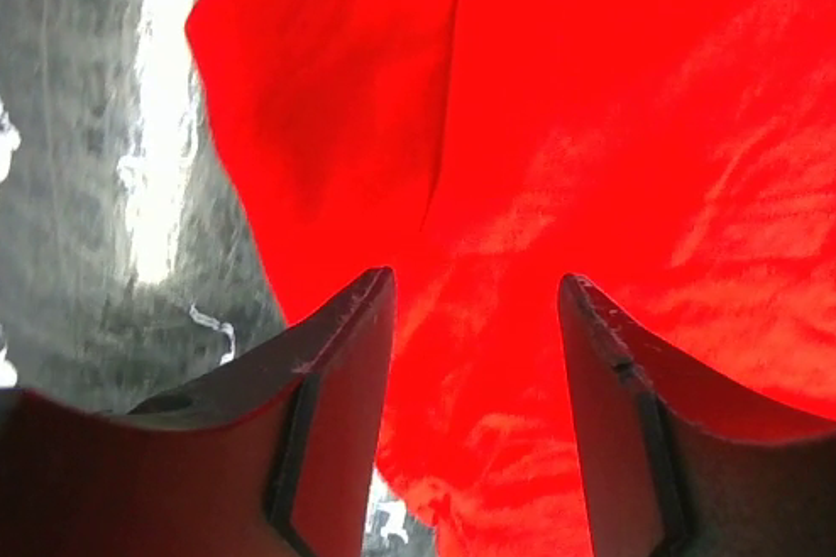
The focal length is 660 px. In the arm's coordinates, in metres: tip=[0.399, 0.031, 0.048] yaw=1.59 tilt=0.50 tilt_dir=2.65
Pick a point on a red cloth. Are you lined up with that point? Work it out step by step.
Red cloth: pixel (694, 61)
Where the gripper would land: (447, 228)
Error right in the picture ≈ 0.067 m
Error up in the picture ≈ 0.043 m
Picture right, in the arm's axes = (cos(yaw), sin(yaw)) = (cos(1.59), sin(1.59)) = (-0.019, 1.000)
Picture up, in the arm's axes = (-sin(yaw), cos(yaw)) = (-1.000, -0.019)
Move = error right * picture right + error up * picture up = 0.067 * (-0.019, 1.000) + 0.043 * (-1.000, -0.019) = (-0.044, 0.066) m
Goal = tip + move = (0.399, 0.031) + (-0.044, 0.066) = (0.355, 0.097) m
Distance to move = sqrt((-0.044)^2 + 0.066^2) = 0.079 m
Lined up (within 0.02 m)? 0.079 >= 0.02, so no
